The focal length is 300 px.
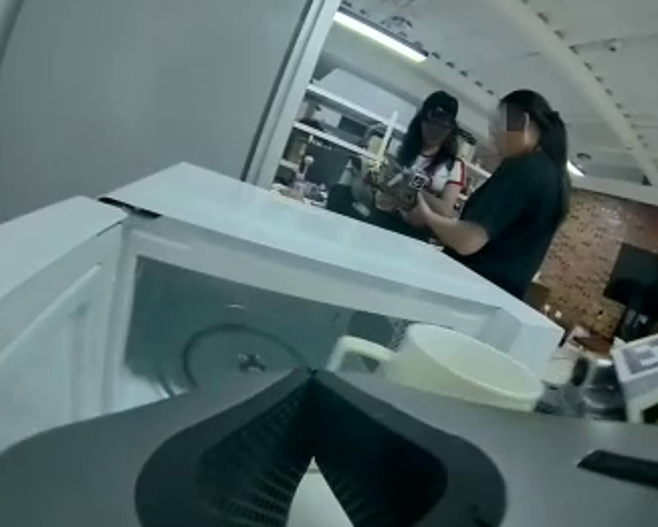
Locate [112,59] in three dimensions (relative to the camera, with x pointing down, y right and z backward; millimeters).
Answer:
(-326, -361, -365)

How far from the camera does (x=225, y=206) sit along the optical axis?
25.0 centimetres

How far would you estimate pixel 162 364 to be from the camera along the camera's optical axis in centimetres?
32.5

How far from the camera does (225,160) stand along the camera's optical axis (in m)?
0.522

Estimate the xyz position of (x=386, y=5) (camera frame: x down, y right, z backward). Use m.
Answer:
(-2.565, 0.608, -2.377)

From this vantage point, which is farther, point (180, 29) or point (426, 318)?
point (180, 29)

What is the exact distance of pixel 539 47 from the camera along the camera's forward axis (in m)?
1.834

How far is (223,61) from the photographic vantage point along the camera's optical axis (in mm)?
444

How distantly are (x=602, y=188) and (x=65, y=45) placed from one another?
5502mm

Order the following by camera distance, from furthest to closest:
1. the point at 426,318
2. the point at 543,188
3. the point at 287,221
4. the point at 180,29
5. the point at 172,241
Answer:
1. the point at 543,188
2. the point at 180,29
3. the point at 287,221
4. the point at 426,318
5. the point at 172,241

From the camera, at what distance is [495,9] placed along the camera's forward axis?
1.635 metres

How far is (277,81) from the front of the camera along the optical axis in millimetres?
499

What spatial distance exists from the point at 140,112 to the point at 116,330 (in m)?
0.418

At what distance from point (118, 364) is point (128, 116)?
0.426m

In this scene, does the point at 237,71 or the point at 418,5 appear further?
the point at 418,5

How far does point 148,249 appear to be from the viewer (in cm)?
17.6

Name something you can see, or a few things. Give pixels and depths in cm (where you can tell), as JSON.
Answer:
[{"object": "round turntable", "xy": [247, 356], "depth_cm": 39.8}, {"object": "side handle", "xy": [362, 350]}]

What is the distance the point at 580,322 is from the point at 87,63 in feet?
16.620
